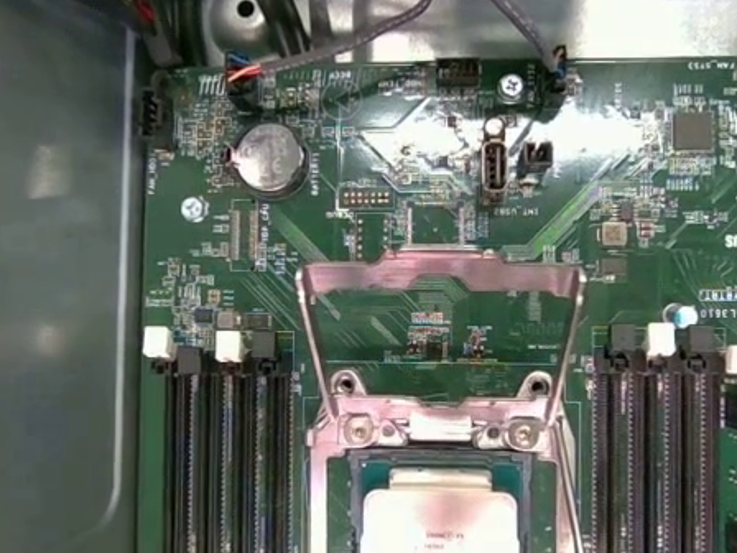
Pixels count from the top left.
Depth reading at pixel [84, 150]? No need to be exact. 18 cm
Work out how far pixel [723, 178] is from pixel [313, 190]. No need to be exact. 12 cm
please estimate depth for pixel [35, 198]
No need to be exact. 16 cm
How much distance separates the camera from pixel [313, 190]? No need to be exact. 20 cm
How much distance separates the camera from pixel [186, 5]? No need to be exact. 22 cm
